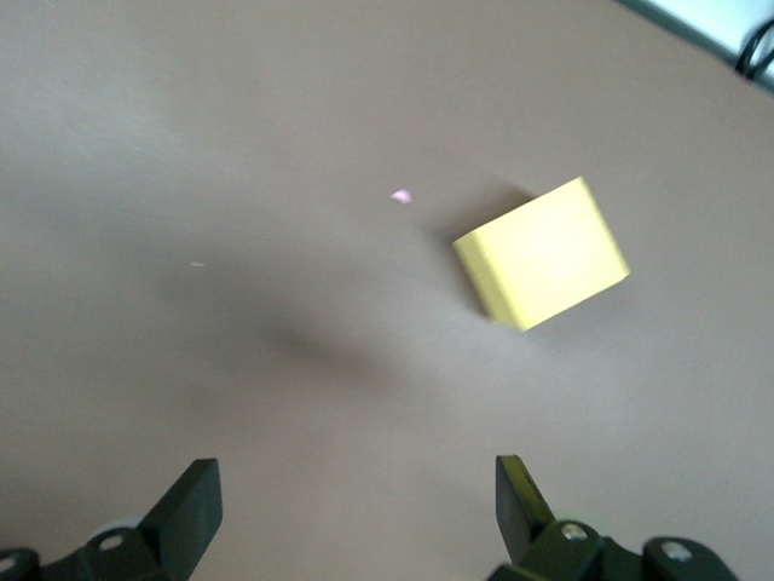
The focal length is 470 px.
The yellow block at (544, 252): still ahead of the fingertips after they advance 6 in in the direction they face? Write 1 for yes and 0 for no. 0
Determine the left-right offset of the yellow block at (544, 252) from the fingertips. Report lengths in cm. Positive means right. +9.4
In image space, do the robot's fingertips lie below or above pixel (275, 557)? above
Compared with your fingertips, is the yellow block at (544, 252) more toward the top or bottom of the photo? top
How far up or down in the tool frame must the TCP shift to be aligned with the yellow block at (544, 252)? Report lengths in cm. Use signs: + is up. +7.1
